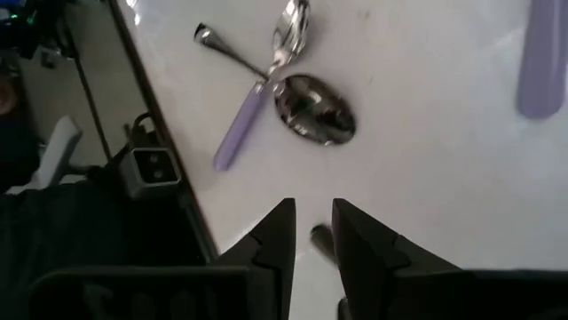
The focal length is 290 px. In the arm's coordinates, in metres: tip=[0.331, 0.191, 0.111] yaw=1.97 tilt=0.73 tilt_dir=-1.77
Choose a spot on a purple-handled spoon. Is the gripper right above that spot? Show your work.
Purple-handled spoon: at (545, 56)
Spot straight below the gripper: (395, 193)
Error right in the picture ≈ 0.077 m
Error up in the picture ≈ 0.075 m
Picture right, in the arm's axes = (cos(yaw), sin(yaw)) = (cos(1.97), sin(1.97)) = (-0.389, 0.921)
Picture up, in the arm's axes = (-sin(yaw), cos(yaw)) = (-0.921, -0.389)
Move = error right × picture right + error up × picture up = 0.077 × (-0.389, 0.921) + 0.075 × (-0.921, -0.389) = (-0.099, 0.042) m
New position = tip + move = (0.331, 0.191) + (-0.099, 0.042) = (0.232, 0.233) m
Distance to move = √((-0.099)² + 0.042²) = 0.108 m
Lined up (within 0.02 m)? 0.108 ≥ 0.02, so no
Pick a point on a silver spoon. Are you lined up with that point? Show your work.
Silver spoon: at (288, 44)
Spot straight below the gripper: (395, 193)
Error right in the picture ≈ -0.074 m
Error up in the picture ≈ 0.113 m
Picture right, in the arm's axes = (cos(yaw), sin(yaw)) = (cos(1.97), sin(1.97)) = (-0.389, 0.921)
Picture up, in the arm's axes = (-sin(yaw), cos(yaw)) = (-0.921, -0.389)
Move = error right × picture right + error up × picture up = -0.074 × (-0.389, 0.921) + 0.113 × (-0.921, -0.389) = (-0.075, -0.112) m
New position = tip + move = (0.331, 0.191) + (-0.075, -0.112) = (0.256, 0.079) m
Distance to move = √((-0.075)² + (-0.112)²) = 0.135 m
Lined up (within 0.02 m)? 0.135 ≥ 0.02, so no
